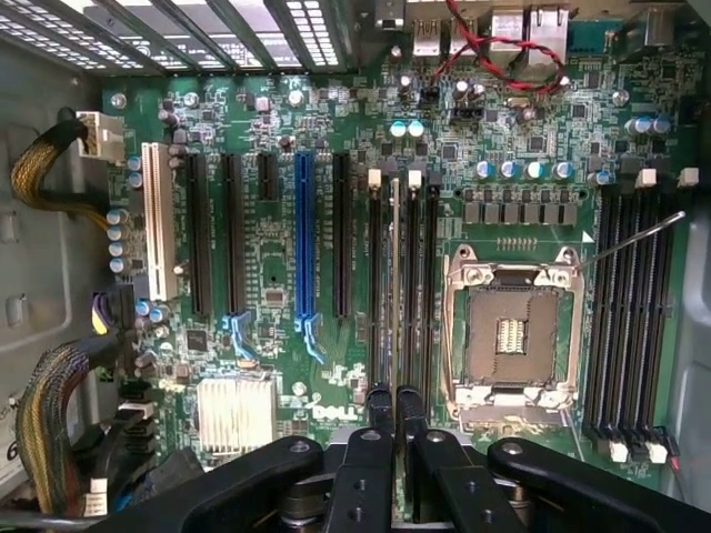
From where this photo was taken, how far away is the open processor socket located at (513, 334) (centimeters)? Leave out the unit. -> 24
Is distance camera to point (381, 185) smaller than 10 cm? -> nope
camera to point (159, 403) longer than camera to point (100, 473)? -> yep
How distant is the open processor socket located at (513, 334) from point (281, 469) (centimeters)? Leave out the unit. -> 18
